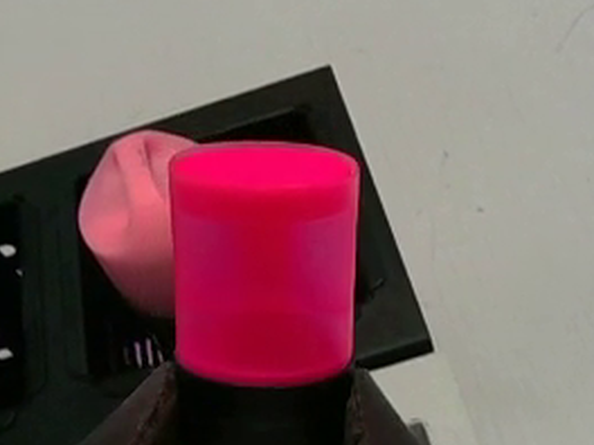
**Question:** Camera distance of the point at (322, 216)? Answer in a sentence.
**Answer:** In camera coordinates, the point at (322, 216) has a depth of 4.9 inches.

**Question:** In three-dimensional space, how far apart are the point at (244, 257) and the point at (478, 353)? Answer in a sentence.
**Answer:** The estimated distance from the point at (478, 353) to the point at (244, 257) is 9.6 inches.

**Question:** camera to the point at (304, 113) distance pls
Answer in a sentence.
**Answer:** From where the picture was taken, the point at (304, 113) is about 10.6 inches away.

**Question:** 7 inches: is the point at (244, 257) farther than that from the camera? Reply YES or NO.
**Answer:** NO

**Question:** So how far away from us is the point at (464, 311) in this picture? Answer in a sentence.
**Answer:** Looking through the camera, the point at (464, 311) is about 14.3 inches away.

**Question:** distance camera the point at (480, 167)
Answer in a sentence.
**Answer:** From the viewpoint of this photo, the point at (480, 167) is 16.2 inches away.

